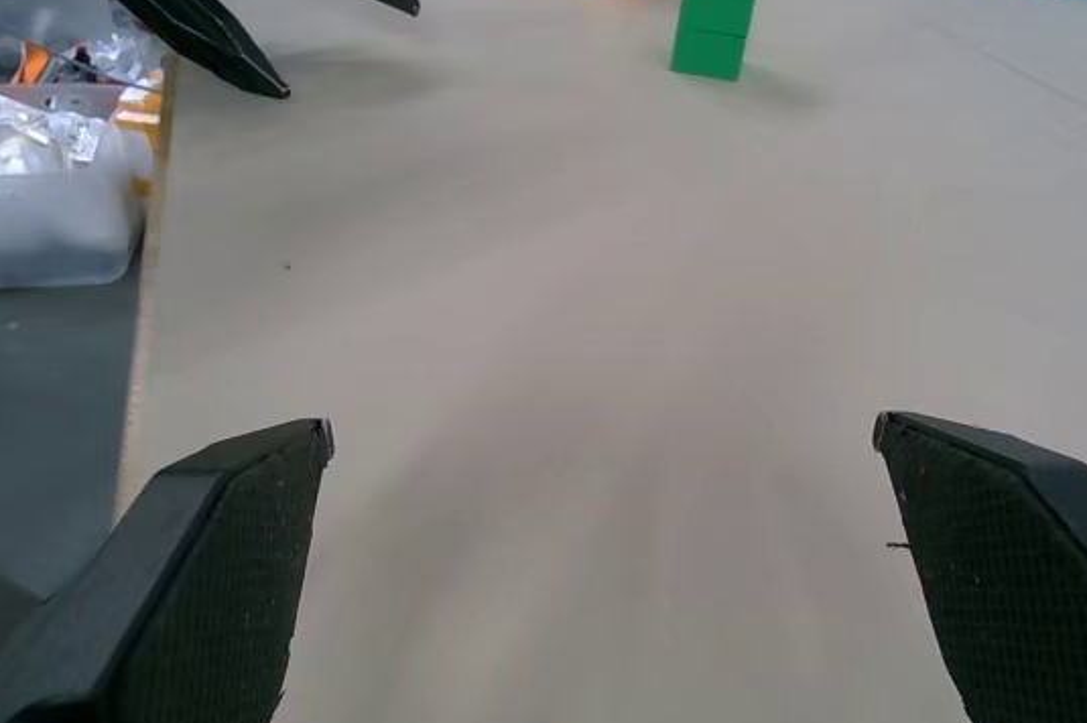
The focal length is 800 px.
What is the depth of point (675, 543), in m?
0.151
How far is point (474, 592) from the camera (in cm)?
13.9
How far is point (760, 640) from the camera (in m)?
0.135
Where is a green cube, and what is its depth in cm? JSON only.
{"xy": [712, 55], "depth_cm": 34.4}
